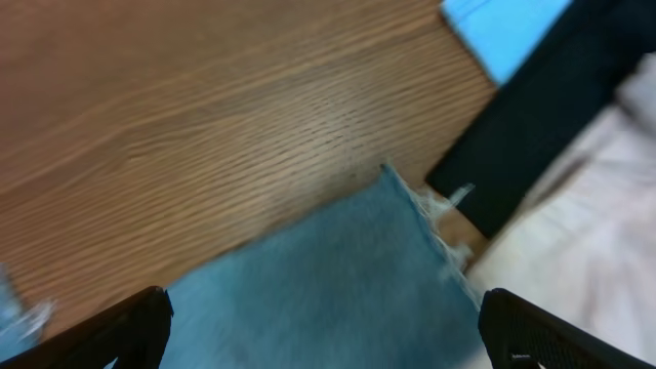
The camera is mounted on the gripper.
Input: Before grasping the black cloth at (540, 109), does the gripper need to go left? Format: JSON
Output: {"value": false}
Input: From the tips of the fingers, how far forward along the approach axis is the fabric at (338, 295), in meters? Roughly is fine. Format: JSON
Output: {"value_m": 0.10}
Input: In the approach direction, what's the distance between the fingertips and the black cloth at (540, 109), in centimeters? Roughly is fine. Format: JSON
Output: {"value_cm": 13}
